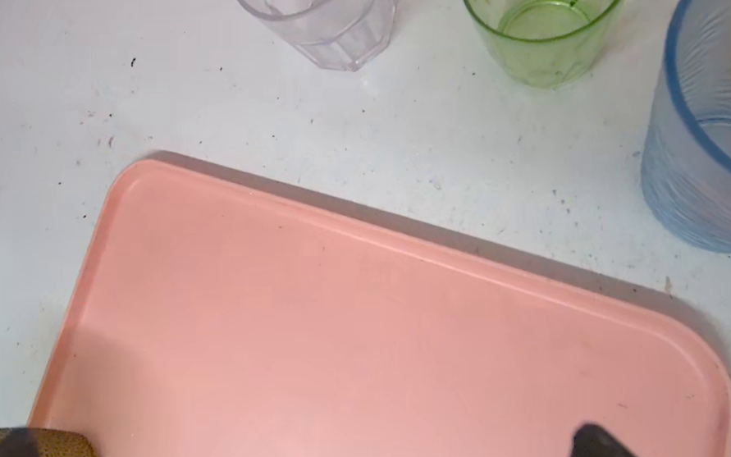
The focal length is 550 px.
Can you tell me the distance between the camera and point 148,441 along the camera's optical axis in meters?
0.360

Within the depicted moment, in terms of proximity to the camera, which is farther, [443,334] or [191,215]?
[191,215]

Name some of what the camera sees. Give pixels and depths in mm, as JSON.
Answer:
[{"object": "tray", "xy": [391, 317], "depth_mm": 325}]

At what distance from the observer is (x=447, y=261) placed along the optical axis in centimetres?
32.0

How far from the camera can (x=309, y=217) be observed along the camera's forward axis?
1.143ft

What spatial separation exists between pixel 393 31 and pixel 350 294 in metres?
0.160

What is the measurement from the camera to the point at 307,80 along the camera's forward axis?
0.369 m

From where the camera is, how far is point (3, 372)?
1.347 ft

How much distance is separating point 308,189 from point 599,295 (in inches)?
6.75

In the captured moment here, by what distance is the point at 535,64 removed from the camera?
0.271 metres

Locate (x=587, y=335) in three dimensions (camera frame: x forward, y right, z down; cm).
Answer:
(29.5, 10.5, 4.6)

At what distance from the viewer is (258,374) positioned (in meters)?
0.344

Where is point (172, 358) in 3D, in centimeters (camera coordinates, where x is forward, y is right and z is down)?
(36.4, -12.9, 7.9)

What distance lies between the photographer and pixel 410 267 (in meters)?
0.326

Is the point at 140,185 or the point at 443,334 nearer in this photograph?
the point at 443,334

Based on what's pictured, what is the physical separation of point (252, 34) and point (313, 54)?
8.9cm

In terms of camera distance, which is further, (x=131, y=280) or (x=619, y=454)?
(x=131, y=280)
